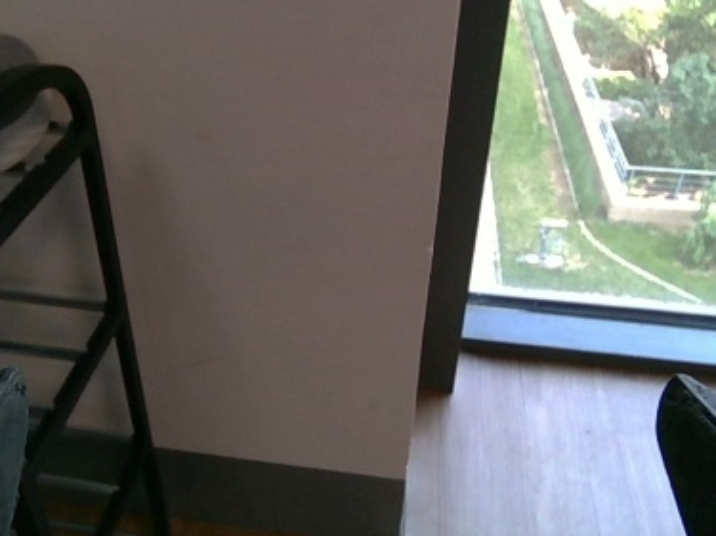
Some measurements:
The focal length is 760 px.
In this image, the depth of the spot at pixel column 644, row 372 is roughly 110.3 cm.
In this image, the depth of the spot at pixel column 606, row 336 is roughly 112.2 cm.
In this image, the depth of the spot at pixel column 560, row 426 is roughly 101.0 cm.
